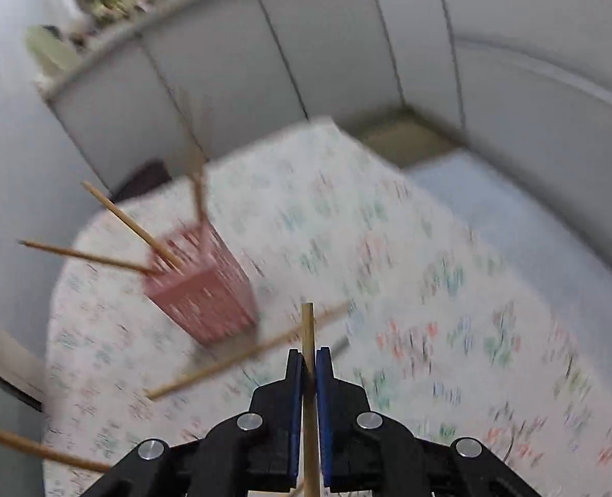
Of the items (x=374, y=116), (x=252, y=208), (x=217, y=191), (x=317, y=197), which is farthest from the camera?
(x=374, y=116)

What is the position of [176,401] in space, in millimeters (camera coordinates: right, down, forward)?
(-131, 151, 273)

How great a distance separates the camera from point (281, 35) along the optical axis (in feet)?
2.92

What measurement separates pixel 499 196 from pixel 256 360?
2.598 feet

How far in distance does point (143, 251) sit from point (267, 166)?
0.27 meters

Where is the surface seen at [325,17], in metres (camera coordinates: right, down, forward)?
(0.062, -0.799, 0.878)

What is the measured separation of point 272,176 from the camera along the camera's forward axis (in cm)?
52.7

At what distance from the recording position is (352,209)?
0.40 meters

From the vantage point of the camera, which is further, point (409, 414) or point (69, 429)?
point (69, 429)

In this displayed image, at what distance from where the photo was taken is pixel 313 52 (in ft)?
3.12

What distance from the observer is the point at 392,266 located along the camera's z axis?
1.014 ft

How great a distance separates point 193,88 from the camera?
923 mm

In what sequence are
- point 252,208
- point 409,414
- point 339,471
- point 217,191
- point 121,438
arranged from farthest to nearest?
point 217,191 → point 252,208 → point 121,438 → point 409,414 → point 339,471

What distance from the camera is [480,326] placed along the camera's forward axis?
22.8 cm

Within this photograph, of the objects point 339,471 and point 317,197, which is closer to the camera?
point 339,471

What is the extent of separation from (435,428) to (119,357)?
37.2 cm

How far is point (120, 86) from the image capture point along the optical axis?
83.0 centimetres

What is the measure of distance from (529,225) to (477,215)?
145 millimetres

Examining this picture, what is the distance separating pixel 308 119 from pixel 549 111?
818 millimetres

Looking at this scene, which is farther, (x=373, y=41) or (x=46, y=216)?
(x=373, y=41)

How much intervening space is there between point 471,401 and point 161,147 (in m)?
1.14

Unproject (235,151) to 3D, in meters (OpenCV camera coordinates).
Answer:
(-0.255, -0.357, 1.106)

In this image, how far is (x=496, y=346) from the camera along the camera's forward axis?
21.0 cm
